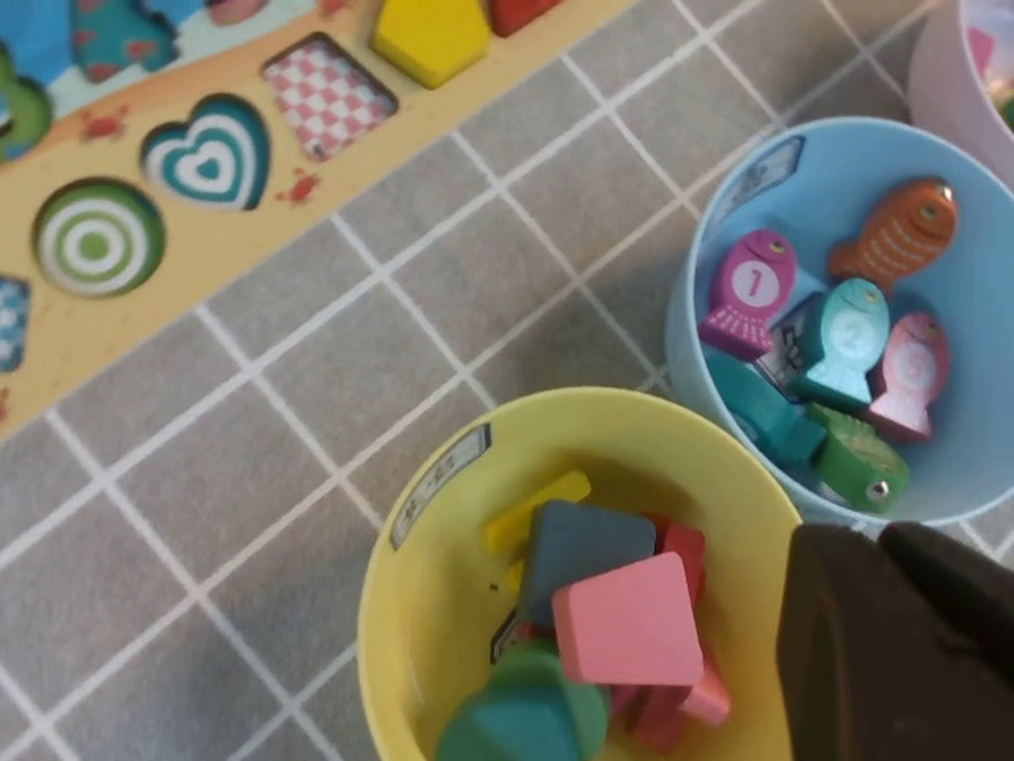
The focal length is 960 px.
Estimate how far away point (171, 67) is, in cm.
29.8
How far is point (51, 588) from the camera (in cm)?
26.1
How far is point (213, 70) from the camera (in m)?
0.30
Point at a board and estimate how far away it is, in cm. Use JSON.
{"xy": [160, 317], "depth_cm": 28.1}
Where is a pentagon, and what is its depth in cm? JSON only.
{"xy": [430, 35], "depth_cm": 31.1}
